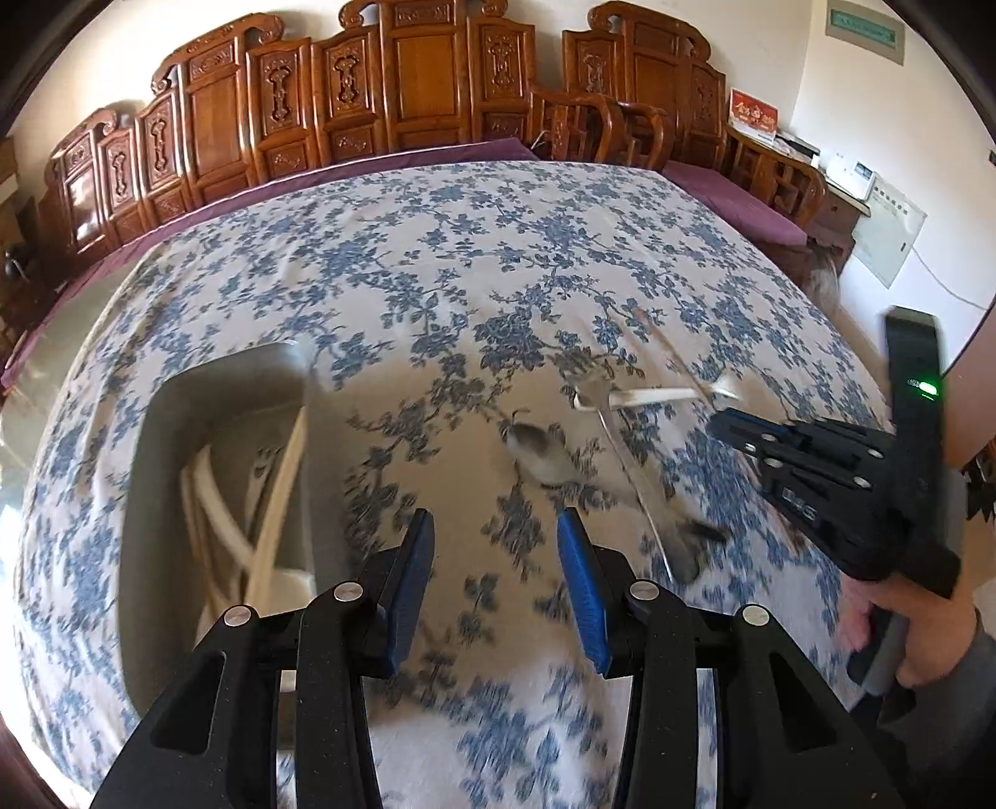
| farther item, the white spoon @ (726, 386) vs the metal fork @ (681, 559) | the white spoon |
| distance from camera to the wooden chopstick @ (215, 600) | 6 in |
